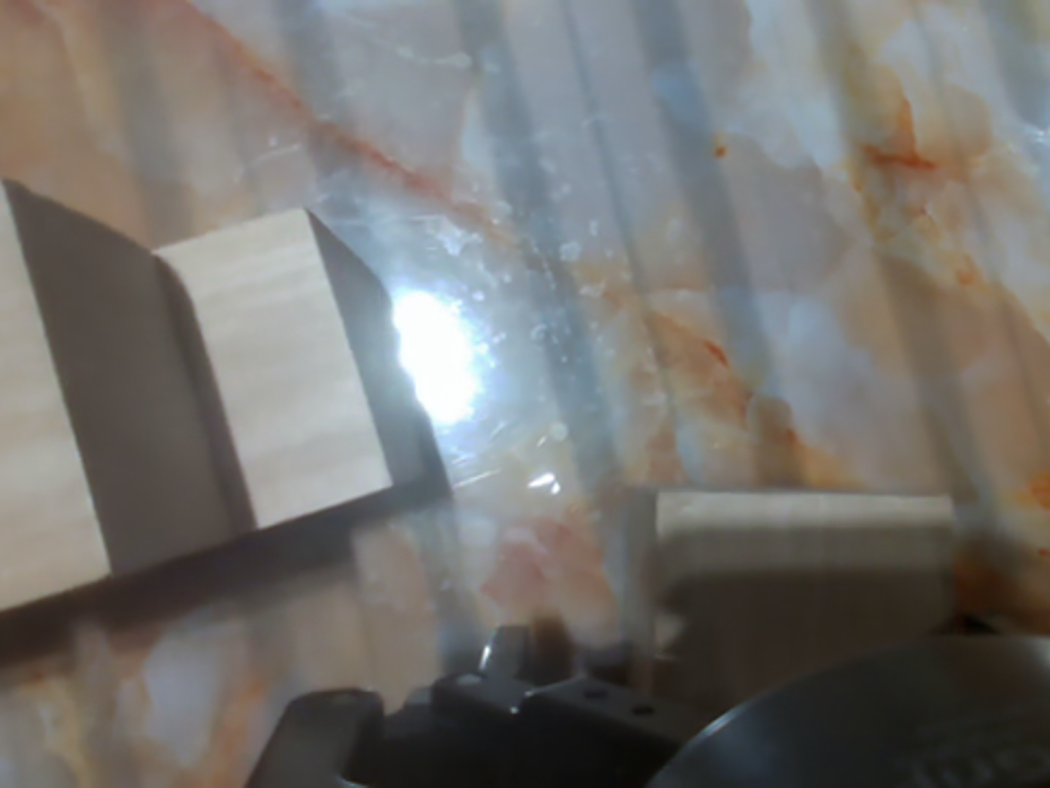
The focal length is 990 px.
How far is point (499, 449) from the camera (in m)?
0.25
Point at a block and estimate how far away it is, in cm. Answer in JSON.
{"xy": [300, 353], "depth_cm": 19.4}
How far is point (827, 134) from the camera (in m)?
0.26
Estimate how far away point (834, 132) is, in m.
0.26
